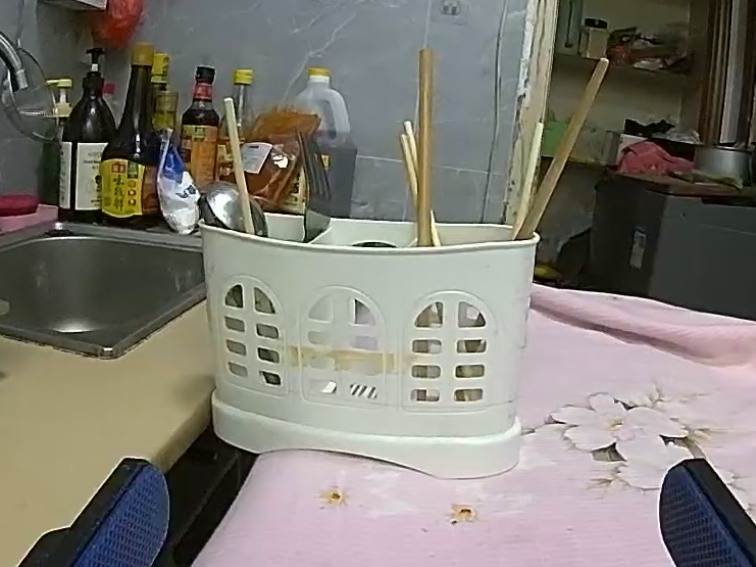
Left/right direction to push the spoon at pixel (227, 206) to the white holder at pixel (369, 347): right.
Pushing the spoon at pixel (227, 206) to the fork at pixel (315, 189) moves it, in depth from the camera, farther
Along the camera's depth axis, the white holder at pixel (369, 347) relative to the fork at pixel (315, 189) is closer.
